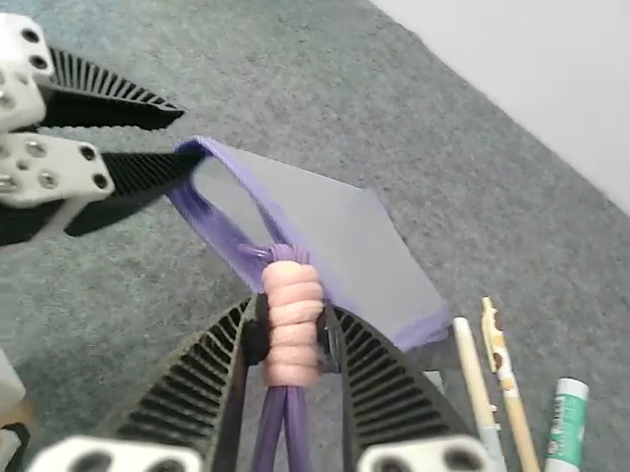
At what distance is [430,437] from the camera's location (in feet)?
0.260

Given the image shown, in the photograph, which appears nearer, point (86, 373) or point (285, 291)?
point (285, 291)

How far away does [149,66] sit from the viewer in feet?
1.372

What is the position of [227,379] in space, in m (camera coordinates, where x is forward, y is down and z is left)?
(0.092, 0.030, 0.020)

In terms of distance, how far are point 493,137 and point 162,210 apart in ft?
1.103

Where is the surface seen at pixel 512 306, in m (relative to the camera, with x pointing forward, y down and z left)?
(0.368, 0.058, -0.155)

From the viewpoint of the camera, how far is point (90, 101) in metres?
0.167

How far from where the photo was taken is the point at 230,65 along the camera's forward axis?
17.36 inches

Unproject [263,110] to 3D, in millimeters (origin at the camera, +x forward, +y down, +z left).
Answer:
(420, -119, 58)

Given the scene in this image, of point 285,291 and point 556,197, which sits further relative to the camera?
point 556,197

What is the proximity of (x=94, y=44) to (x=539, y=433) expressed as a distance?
50.0 cm

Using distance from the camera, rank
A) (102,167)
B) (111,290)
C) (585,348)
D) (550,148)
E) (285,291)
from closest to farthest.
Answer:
1. (285,291)
2. (102,167)
3. (111,290)
4. (585,348)
5. (550,148)

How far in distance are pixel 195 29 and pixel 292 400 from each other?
444 mm

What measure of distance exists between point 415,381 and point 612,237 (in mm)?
426

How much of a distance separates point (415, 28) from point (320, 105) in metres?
0.176

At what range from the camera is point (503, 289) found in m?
0.374

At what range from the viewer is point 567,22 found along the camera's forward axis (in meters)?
0.403

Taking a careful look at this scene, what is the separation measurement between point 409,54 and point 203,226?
0.395 m

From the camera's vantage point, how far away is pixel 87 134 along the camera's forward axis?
36.8cm

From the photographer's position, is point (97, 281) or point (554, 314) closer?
point (97, 281)

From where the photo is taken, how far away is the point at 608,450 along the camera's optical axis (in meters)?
0.322

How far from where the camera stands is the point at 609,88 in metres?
0.406

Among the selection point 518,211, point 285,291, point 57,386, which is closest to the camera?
point 285,291
